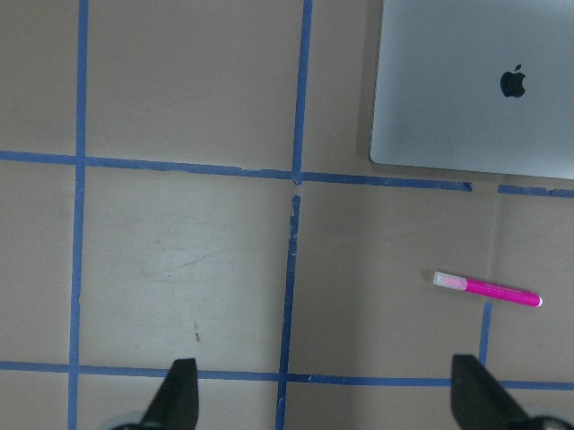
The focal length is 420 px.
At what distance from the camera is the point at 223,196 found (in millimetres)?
473

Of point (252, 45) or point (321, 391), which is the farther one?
point (321, 391)

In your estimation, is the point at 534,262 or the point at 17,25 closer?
the point at 17,25

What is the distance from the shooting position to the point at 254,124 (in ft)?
1.534

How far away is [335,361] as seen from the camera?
1.633 ft

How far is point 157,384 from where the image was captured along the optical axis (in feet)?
1.601

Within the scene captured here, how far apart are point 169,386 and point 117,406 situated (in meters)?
0.434

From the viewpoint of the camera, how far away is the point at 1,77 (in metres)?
0.448

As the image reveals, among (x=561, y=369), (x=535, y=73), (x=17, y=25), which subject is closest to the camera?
(x=17, y=25)

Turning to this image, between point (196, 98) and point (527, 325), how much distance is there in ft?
1.566

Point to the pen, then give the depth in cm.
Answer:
(486, 289), 49.0 cm

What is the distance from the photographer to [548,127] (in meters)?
0.479

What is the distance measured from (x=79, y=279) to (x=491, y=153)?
49.2 cm

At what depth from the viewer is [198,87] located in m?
0.460

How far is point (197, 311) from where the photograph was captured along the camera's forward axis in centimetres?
48.3

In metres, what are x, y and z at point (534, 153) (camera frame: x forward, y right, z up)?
(0.481, 0.284, 0.073)

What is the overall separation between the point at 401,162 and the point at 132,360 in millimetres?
386

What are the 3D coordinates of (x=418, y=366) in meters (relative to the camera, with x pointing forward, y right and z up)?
(0.504, 0.156, -0.182)
